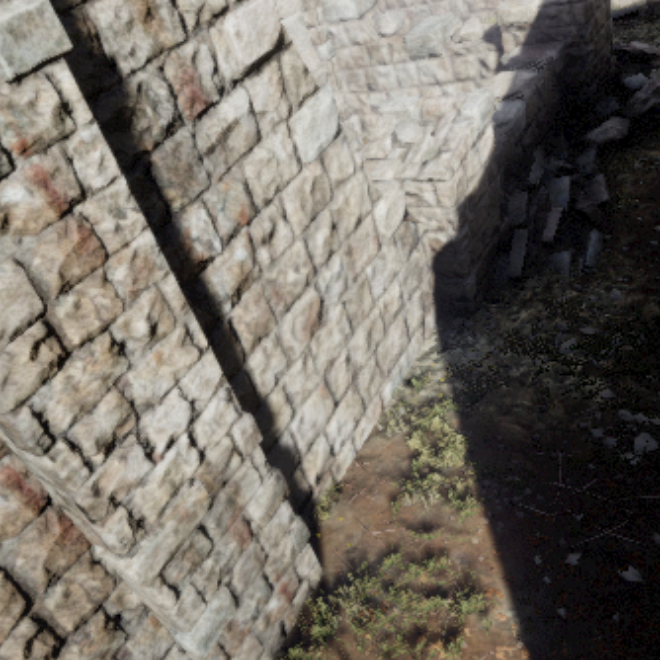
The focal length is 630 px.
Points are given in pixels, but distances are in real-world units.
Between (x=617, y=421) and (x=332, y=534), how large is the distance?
9.43 ft

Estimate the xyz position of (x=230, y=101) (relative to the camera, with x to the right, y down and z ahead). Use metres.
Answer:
(-0.75, -1.68, 4.51)

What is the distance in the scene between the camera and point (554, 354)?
7.12 m

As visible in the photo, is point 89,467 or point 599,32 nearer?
point 89,467

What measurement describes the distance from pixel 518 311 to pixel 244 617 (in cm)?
488

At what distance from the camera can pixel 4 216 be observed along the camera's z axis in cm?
281

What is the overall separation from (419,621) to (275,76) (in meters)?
4.55

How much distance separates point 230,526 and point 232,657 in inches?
44.4

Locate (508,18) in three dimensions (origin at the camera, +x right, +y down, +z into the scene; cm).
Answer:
(279, -500, 1038)

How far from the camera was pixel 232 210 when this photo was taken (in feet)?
15.5

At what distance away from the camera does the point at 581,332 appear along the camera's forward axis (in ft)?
24.4

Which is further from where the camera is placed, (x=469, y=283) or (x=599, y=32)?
(x=599, y=32)

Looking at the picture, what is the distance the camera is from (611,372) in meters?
6.83

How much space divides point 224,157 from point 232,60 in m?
0.69

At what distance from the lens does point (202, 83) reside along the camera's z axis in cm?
425

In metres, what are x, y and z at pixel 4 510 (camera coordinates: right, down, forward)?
(-1.90, 1.05, 3.50)

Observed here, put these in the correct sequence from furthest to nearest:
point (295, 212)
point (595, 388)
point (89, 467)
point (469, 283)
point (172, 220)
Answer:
point (469, 283) > point (595, 388) > point (295, 212) > point (172, 220) > point (89, 467)

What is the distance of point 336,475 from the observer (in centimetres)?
672

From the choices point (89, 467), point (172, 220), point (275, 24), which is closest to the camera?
point (89, 467)

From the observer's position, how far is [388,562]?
5851 millimetres

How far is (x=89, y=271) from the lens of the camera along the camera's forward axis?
3.26 meters

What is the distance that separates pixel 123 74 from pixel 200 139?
0.76 metres

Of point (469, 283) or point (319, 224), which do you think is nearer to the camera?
point (319, 224)
